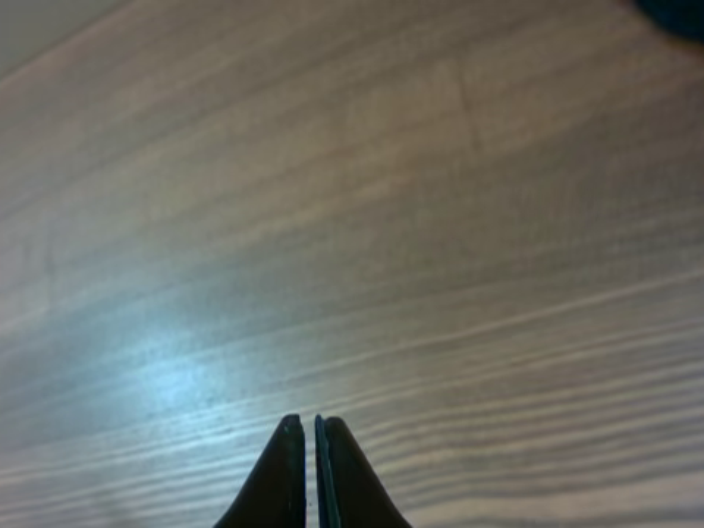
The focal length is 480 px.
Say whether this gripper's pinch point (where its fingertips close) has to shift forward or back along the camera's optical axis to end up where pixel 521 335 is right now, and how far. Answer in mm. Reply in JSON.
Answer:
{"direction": "forward", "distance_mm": 223}

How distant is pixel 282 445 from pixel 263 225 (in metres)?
0.343

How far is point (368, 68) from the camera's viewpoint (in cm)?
42.0

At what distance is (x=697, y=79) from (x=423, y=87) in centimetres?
18.5

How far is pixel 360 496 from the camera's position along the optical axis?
0.203 feet

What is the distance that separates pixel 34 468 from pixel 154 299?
18.9 centimetres

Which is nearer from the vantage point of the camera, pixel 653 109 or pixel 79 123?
pixel 653 109

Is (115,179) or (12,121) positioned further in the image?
(12,121)

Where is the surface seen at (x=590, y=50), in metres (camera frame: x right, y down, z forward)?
(0.175, -0.157, 0.360)

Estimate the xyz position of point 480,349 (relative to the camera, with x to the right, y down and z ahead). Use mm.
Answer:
(84, 57, 323)

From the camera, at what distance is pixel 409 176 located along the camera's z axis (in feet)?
1.234

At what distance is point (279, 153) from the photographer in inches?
16.71

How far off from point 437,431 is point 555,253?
5.59 inches

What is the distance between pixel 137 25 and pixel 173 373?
1.389ft

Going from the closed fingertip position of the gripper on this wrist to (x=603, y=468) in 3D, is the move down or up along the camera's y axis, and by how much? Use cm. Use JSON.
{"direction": "down", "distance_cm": 8.3}

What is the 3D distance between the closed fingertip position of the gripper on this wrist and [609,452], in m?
0.256

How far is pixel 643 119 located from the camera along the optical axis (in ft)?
1.096

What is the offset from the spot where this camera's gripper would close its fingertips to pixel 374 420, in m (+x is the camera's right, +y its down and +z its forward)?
(0.022, 0.073, 0.236)

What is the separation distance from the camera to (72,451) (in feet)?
1.320

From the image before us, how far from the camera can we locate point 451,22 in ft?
1.334

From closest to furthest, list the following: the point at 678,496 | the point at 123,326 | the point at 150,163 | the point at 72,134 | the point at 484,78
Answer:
the point at 678,496
the point at 484,78
the point at 123,326
the point at 150,163
the point at 72,134

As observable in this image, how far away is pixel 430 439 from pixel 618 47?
1.009ft

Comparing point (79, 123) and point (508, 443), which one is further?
point (79, 123)

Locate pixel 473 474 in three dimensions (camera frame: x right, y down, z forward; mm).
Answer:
(75, 132, 302)

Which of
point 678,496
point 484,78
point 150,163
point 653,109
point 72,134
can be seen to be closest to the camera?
point 678,496

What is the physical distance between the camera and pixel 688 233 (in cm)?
30.5

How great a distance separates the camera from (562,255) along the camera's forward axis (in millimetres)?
324
